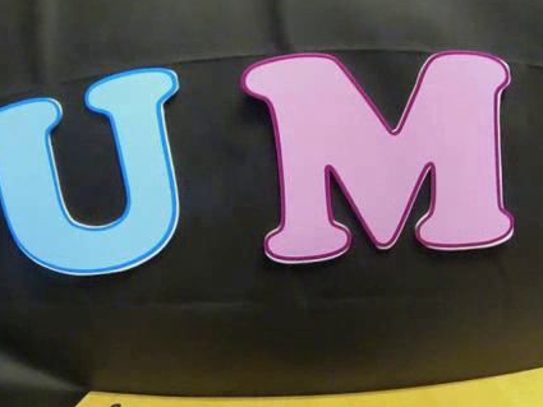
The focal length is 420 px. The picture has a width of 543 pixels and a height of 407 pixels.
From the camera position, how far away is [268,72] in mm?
504

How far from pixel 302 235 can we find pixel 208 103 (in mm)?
234

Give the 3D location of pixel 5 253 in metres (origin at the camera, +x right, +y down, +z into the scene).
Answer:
(-0.432, 0.077, 0.562)

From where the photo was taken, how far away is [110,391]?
66.8cm

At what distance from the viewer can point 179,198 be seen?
544 millimetres

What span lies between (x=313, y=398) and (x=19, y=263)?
1.884 ft

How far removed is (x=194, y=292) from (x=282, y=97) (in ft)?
1.105

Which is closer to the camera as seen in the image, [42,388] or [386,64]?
[386,64]

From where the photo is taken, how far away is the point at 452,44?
486mm

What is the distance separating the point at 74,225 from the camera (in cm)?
54.8

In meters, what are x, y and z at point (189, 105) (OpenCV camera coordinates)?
(-0.104, -0.150, 0.520)

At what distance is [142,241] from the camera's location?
0.552m

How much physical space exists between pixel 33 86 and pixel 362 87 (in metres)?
0.461

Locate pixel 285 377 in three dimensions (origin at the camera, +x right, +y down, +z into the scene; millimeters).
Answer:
(29, 329, 630)

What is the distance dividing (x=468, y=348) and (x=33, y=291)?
2.423 ft

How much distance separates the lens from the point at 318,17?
0.490 m

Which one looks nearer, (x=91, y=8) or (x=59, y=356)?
(x=91, y=8)

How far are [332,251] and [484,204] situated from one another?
0.766ft

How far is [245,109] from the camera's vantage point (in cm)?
51.9

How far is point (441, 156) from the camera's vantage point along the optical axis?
0.513 metres
